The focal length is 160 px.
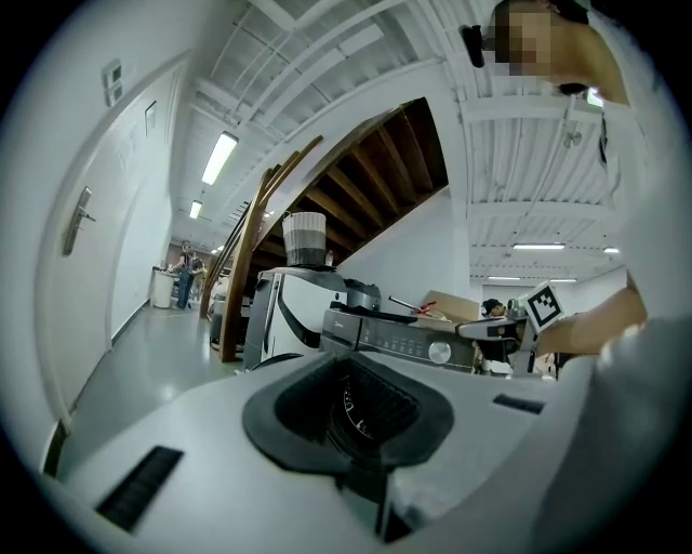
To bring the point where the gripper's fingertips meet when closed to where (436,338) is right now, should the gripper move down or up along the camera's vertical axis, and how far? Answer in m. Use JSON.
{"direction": "down", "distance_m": 0.138}

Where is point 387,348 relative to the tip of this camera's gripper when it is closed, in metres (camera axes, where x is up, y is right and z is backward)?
(-0.198, 0.137, -0.401)

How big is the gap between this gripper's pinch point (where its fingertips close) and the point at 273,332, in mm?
1055

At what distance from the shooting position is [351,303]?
65.47 inches

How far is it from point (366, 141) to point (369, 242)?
136.8cm

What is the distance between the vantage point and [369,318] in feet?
1.93

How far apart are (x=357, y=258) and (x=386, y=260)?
454 mm

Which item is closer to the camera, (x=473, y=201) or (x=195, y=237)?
(x=473, y=201)

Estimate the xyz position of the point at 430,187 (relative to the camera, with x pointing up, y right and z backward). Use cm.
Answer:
(110.9, 110.1, -179.2)

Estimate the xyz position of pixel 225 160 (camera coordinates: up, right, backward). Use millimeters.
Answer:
(1332, -1389, -1415)

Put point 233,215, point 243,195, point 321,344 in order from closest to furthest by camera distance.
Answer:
point 321,344
point 243,195
point 233,215

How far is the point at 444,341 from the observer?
416 millimetres

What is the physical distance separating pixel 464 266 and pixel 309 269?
2205 millimetres

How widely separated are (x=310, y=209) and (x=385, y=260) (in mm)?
1168

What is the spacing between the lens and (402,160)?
1480 millimetres

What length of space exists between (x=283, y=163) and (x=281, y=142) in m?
0.25

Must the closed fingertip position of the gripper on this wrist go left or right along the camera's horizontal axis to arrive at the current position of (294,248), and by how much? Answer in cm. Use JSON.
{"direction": "left", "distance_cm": 39.9}

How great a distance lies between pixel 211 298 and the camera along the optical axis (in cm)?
279.4

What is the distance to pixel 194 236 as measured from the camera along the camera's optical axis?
3895 millimetres

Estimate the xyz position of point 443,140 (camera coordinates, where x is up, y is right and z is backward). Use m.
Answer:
(1.211, 0.893, -1.079)

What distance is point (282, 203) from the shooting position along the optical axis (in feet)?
4.84

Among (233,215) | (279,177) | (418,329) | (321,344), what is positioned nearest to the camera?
(418,329)

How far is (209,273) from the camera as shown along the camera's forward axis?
269.8 centimetres

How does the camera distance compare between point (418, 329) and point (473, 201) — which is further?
point (473, 201)

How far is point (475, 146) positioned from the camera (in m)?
1.18

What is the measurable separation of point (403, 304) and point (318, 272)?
0.77 metres
